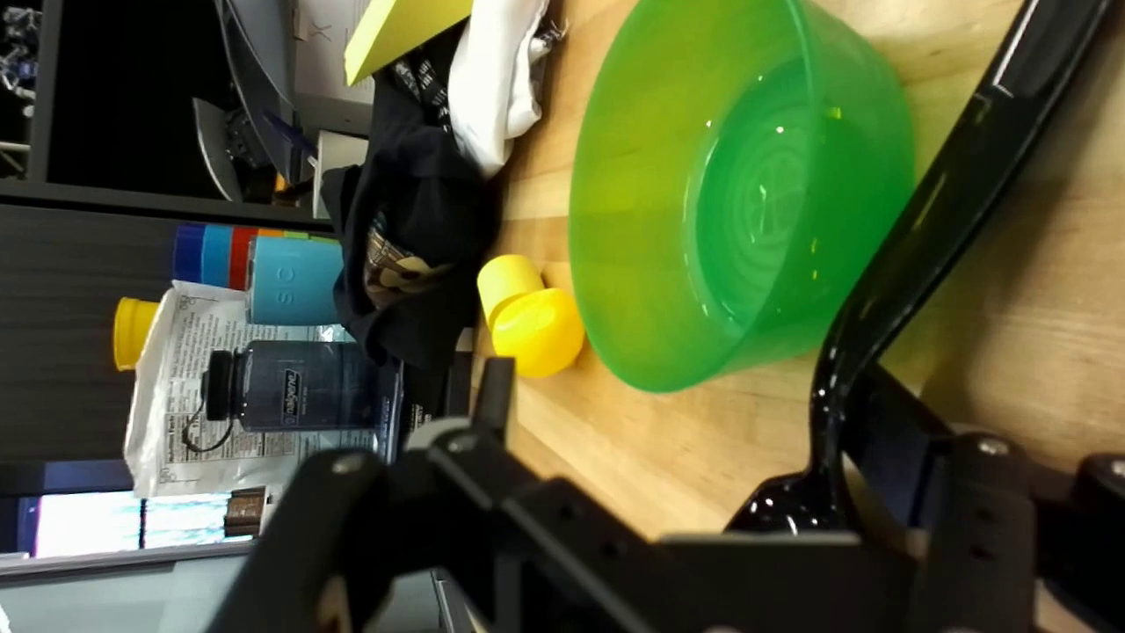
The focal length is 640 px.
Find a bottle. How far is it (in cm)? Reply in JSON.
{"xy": [286, 385], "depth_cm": 59.8}
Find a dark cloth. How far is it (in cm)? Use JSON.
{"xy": [416, 187], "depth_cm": 44.8}
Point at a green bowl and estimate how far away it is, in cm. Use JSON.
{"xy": [743, 181], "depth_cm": 21.7}
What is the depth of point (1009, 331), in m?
0.14
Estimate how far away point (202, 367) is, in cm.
62.0
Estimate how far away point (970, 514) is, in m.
0.09
